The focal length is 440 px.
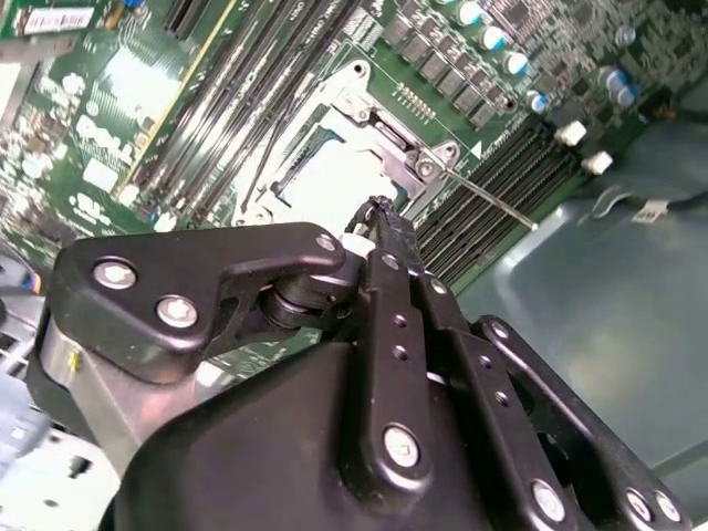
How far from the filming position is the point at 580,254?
0.669 feet

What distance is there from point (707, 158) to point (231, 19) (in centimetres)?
19.1

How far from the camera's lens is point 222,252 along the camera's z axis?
9.2 cm

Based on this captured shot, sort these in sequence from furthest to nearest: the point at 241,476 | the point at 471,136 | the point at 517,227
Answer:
the point at 517,227
the point at 471,136
the point at 241,476

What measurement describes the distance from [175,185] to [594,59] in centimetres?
20.0

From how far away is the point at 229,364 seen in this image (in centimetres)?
27.9

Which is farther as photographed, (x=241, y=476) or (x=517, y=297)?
(x=517, y=297)

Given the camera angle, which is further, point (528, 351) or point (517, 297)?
point (517, 297)

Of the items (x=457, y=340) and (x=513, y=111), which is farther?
(x=513, y=111)

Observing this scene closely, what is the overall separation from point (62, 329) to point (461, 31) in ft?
0.60

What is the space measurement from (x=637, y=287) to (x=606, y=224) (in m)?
0.04

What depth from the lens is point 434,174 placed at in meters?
0.21

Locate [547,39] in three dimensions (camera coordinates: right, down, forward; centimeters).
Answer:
(8.3, -9.5, 18.5)

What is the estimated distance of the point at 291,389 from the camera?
0.247 feet

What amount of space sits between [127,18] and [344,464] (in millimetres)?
196

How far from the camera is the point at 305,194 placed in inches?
8.33

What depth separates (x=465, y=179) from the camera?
21.6cm

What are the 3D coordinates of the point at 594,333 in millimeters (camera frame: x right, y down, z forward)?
(98, 29, 176)

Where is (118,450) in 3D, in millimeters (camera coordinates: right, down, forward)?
(-36, 29, 68)

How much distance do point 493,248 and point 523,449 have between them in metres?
0.17

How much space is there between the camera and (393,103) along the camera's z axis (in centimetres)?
19.8

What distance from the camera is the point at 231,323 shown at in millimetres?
101

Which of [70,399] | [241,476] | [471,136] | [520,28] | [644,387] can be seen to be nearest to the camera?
[241,476]
